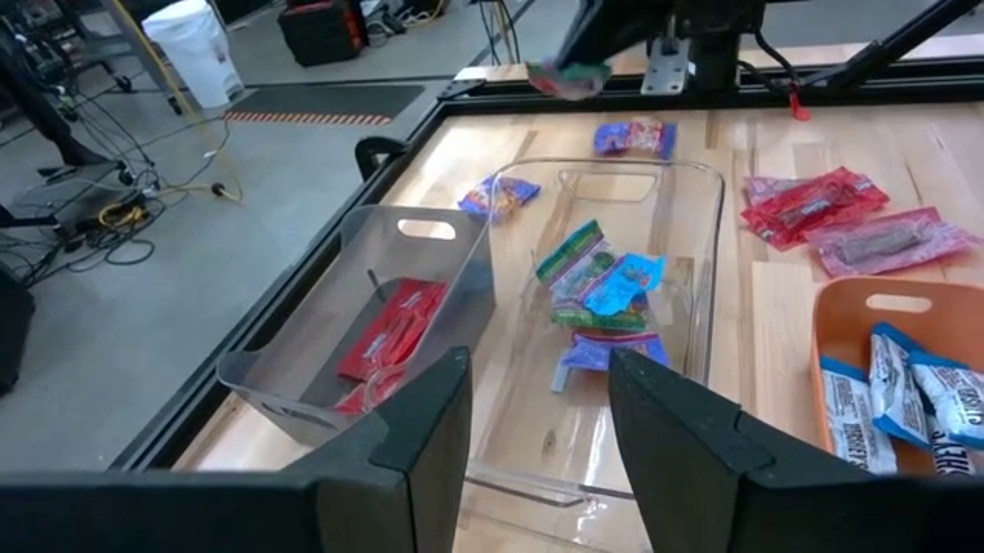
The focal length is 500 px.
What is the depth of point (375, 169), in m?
0.662
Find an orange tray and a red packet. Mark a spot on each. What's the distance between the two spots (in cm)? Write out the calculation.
Orange tray: pixel (934, 309), depth ~ 30.6 cm
Red packet: pixel (838, 197), depth ~ 43.7 cm
Offset in the image plane ~ 9.7 cm
Depth offset = 43.7 - 30.6 = 13.1 cm
Distance = sqrt(offset in the image plane**2 + depth offset**2) = sqrt(9.7**2 + 13.1**2) = 16.3 cm
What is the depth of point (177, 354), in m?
1.819
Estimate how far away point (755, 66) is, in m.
0.649
